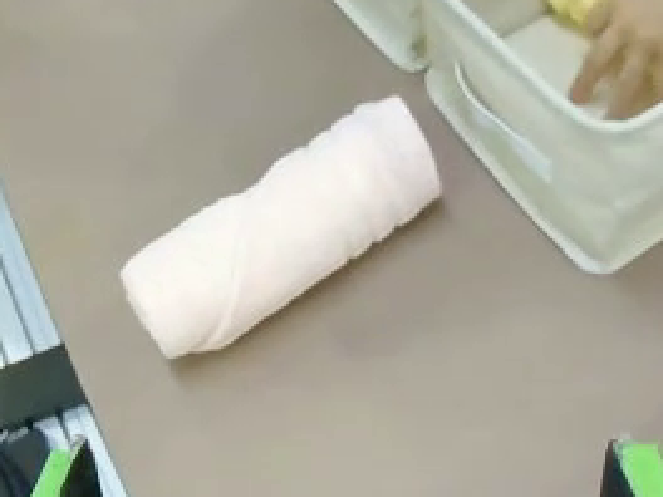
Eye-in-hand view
Along the viewing direction, how far away is point column 199, row 410?
[1] 0.190 meters
[2] 0.594 meters
[3] 0.336 meters
2
At what distance from the camera does point column 435, row 289 appear?
[1] 0.416 meters
[2] 0.604 meters
[3] 0.286 meters
2
How long would a straight line from point column 400, row 299 to point column 199, row 410 be?
[1] 0.152 meters
[2] 0.075 meters
1
Say the depth of point column 400, row 299.
[1] 0.920 meters
[2] 0.605 meters
[3] 0.397 meters
[4] 0.261 meters
2
How far into the scene is point column 332, row 254, counting from the camera?
[1] 0.588 meters
[2] 0.890 meters
1
